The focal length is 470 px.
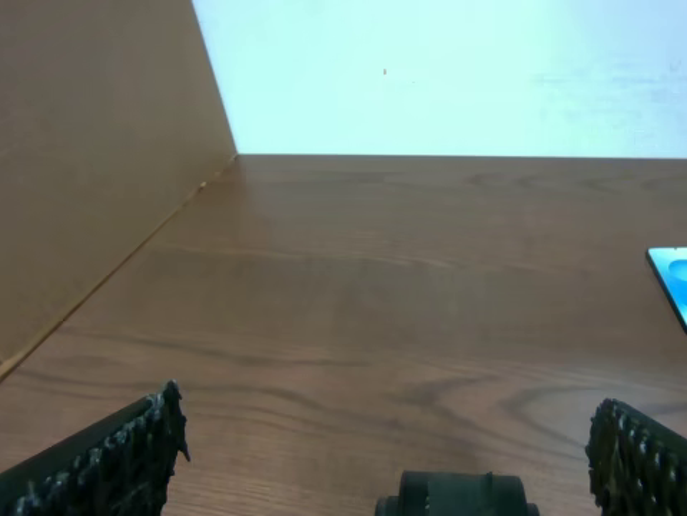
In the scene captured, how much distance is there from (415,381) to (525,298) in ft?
0.607

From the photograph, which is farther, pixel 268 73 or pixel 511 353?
pixel 268 73

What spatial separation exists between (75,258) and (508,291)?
0.596 m

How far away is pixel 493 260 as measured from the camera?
0.635m

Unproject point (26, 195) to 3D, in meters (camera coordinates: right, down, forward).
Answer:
(-0.388, -0.077, 0.607)

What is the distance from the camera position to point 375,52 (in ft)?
2.703

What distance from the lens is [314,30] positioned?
0.831 metres

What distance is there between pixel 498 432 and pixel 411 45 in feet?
2.137

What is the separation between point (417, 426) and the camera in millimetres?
454

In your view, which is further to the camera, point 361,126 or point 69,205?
point 361,126

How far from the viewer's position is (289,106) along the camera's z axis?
3.061 feet

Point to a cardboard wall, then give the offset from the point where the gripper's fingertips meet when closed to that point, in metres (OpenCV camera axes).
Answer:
[55,187], offset (-0.383, -0.127, 0.547)

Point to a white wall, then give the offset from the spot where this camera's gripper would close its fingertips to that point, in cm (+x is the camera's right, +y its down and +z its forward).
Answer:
(527, 72), offset (30.9, -35.4, 67.8)

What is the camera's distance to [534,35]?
73.6 cm

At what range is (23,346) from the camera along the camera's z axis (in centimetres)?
62.5

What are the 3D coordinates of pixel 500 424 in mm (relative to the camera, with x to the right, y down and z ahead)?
(153, 162, 439)

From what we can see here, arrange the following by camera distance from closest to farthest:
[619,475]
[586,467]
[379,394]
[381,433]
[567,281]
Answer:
1. [619,475]
2. [586,467]
3. [381,433]
4. [379,394]
5. [567,281]

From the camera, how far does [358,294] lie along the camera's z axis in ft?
2.036

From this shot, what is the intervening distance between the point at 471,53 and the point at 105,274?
0.691 metres
